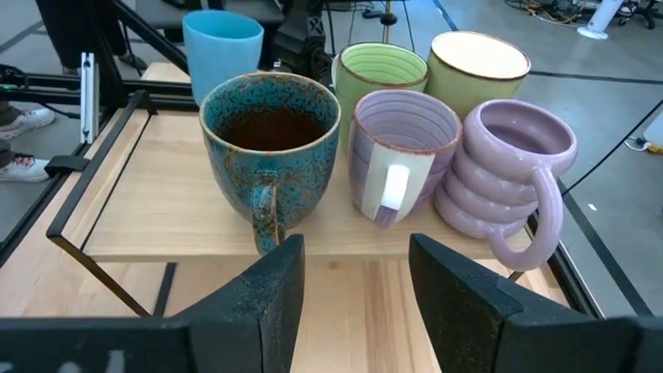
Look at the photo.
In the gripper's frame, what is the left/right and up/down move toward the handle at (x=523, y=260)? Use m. right: 0.134 m and down: 0.085 m
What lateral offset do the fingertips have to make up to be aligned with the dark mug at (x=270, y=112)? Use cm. left: 6.2 cm
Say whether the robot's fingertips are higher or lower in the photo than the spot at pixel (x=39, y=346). higher
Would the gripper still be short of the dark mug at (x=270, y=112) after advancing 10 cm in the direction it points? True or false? true
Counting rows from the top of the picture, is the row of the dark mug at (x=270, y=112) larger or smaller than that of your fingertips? smaller
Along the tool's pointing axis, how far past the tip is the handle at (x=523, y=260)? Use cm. 12.2 cm
